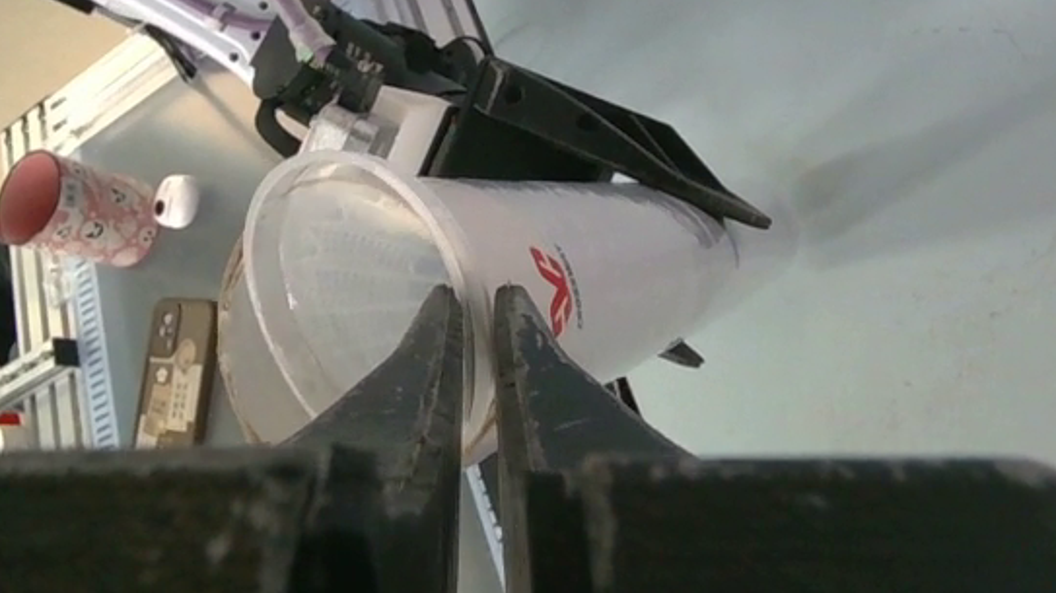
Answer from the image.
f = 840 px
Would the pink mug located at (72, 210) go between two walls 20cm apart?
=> yes
